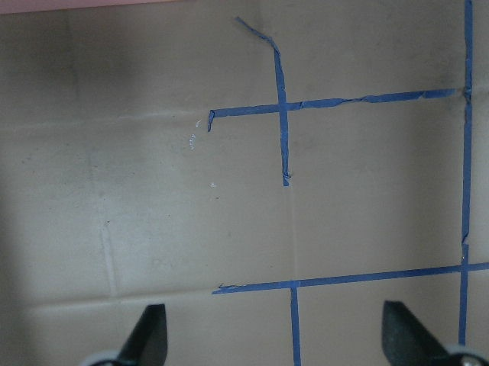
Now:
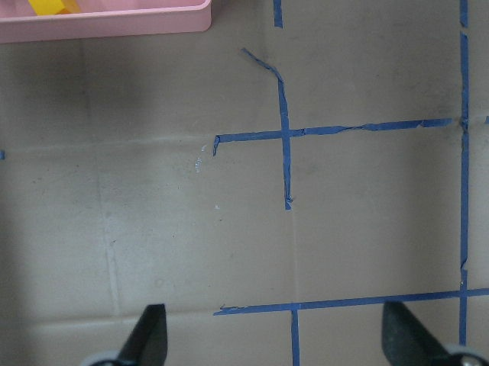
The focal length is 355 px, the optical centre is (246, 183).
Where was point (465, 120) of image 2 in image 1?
[468, 91]
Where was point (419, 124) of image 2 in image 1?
[421, 95]
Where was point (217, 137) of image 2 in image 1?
[211, 112]
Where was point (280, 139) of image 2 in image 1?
[277, 114]
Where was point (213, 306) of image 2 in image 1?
[211, 285]
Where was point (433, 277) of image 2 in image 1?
[434, 253]
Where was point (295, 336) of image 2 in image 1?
[294, 314]
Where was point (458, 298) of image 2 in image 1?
[458, 273]
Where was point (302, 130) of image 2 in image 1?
[300, 103]
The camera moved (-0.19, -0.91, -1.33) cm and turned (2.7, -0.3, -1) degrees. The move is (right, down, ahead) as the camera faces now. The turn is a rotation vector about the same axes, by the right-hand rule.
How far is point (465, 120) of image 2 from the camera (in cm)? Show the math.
Match in image 1: (468, 91)
Lens distortion: small
Corrected for the turn = (468, 91) rotated by (-2.7, 0.3, 1) degrees = (470, 112)
Parallax in y = 112 - 120 = -8 px, too small to triangulate
Depth by eye ~ 46.8 cm
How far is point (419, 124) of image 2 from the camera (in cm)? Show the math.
Match in image 1: (421, 95)
Lens distortion: small
Corrected for the turn = (421, 95) rotated by (-2.7, 0.3, 1) degrees = (423, 115)
Parallax in y = 115 - 124 = -9 px, too small to triangulate
Depth by eye ~ 46.9 cm
